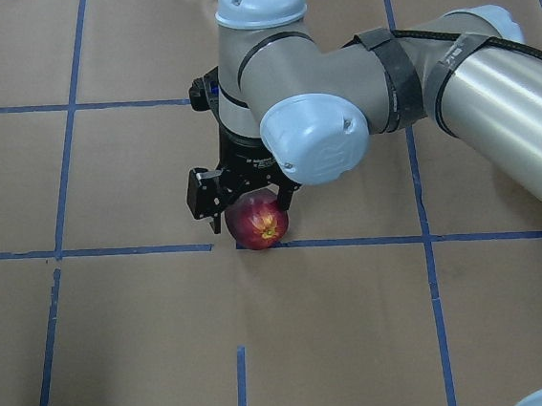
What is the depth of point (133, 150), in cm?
95.3
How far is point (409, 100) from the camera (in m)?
0.529
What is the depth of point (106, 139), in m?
0.968
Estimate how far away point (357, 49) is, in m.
0.533
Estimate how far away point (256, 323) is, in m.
0.837
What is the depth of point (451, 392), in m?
0.795
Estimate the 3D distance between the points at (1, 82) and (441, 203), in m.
0.677
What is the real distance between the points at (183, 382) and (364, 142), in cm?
40.7
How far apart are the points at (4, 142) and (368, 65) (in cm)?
63.4
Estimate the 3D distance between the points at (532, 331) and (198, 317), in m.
0.410
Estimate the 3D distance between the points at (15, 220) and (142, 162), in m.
0.193
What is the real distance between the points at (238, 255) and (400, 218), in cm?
22.2
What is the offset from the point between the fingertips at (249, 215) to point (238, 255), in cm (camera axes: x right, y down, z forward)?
-1.2, 5.0, 5.0
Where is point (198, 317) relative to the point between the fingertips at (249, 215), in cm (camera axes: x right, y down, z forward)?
-6.3, 12.8, 1.8
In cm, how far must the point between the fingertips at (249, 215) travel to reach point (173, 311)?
15.8
